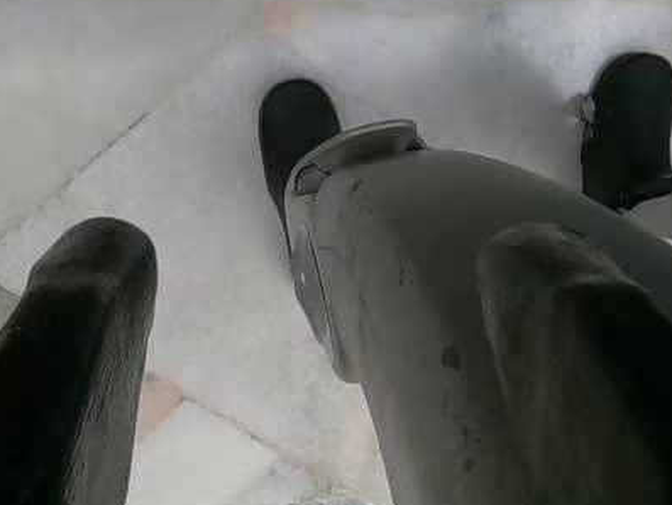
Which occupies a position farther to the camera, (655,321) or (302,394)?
(302,394)

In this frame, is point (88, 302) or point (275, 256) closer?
point (88, 302)

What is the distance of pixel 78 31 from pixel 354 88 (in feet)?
0.764

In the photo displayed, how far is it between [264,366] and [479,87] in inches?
12.13

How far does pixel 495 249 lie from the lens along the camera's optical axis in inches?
4.22

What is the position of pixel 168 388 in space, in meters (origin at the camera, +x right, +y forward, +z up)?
(-0.153, 0.622, -0.123)

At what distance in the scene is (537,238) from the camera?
0.335 feet

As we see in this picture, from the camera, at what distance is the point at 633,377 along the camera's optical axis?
7.1 cm

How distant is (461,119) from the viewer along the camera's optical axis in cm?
59.8

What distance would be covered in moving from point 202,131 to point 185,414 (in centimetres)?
25.8

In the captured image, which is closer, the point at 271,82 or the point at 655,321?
the point at 655,321

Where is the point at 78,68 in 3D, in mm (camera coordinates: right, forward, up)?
(-212, 544, 152)

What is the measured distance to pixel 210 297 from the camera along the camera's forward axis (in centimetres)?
60.5

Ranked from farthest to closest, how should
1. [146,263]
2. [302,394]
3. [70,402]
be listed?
1. [302,394]
2. [146,263]
3. [70,402]

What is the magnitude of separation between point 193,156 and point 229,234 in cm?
7.4

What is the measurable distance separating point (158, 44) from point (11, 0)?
123mm

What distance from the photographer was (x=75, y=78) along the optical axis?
1.791 feet

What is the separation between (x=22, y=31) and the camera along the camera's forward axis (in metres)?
0.531

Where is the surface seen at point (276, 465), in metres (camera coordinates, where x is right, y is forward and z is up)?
(-0.056, 0.653, -0.198)

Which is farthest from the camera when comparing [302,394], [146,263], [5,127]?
[302,394]

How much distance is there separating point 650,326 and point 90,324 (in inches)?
2.31

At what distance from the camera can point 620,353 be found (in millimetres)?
74

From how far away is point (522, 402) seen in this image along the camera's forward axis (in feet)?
0.313
